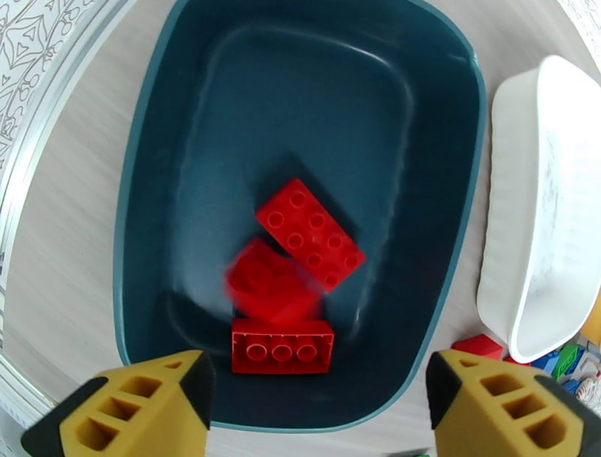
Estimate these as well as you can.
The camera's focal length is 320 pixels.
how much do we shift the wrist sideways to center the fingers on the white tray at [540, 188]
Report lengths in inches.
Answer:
Approximately 5.8 in to the right.
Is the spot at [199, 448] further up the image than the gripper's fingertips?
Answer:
No.
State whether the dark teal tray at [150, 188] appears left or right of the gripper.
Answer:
Going by the photo, left.
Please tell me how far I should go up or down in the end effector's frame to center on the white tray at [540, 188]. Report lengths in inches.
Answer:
The TCP, moving up or down in the gripper frame to center on the white tray at [540, 188], needs to go 1.2 in up.
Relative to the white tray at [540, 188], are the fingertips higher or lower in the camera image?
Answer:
In the camera image, the fingertips appear lower than the white tray at [540, 188].
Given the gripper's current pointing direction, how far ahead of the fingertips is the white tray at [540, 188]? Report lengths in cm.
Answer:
9.5 cm in the pointing direction.
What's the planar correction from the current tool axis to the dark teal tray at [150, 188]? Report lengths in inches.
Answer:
Shift 3.2 in to the left and 1.4 in up.
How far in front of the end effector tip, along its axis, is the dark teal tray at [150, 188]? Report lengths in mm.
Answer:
Looks like 75 mm.
